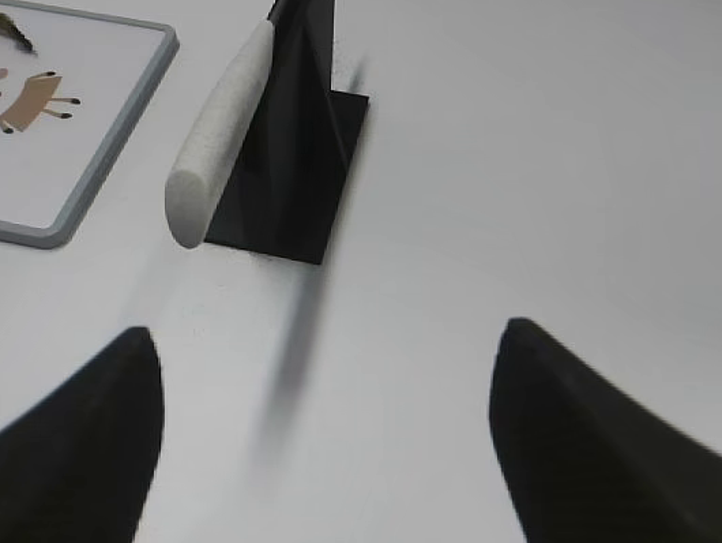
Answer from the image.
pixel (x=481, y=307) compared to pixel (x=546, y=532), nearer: pixel (x=546, y=532)
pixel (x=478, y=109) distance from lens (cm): 51.1
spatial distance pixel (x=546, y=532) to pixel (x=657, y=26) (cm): 59.0
